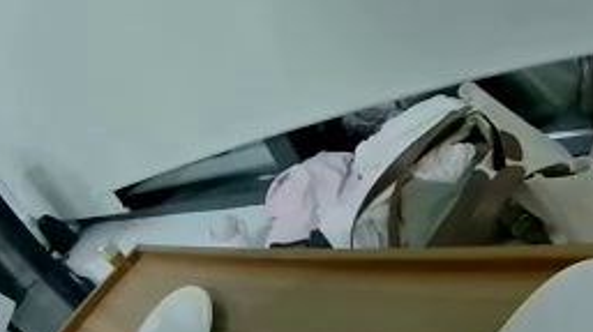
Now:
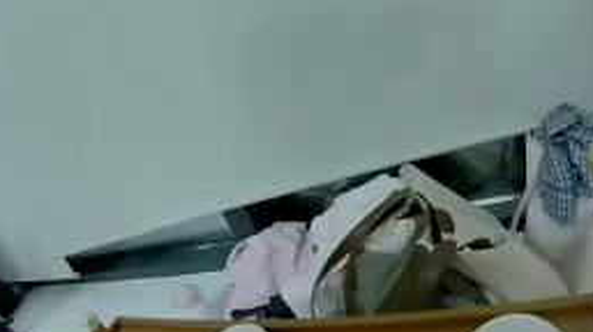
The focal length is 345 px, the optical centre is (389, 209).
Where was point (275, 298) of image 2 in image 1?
[315, 231]
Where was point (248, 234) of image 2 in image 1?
[290, 163]
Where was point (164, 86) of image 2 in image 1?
[197, 3]
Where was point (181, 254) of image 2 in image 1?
[231, 188]
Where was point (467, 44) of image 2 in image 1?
out of view
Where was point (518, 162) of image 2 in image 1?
out of view
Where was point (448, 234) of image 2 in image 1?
[514, 160]
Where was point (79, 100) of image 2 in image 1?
[113, 27]
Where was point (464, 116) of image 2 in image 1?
[537, 26]
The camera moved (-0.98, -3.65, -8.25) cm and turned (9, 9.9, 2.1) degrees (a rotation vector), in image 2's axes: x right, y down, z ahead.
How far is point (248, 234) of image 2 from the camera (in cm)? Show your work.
Match in image 1: (290, 163)
Lens distortion: too large to triangulate
Estimated depth ≈ 82.8 cm
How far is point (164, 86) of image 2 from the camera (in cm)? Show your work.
Match in image 1: (197, 3)
Lens distortion: too large to triangulate
Estimated depth ≈ 60.1 cm
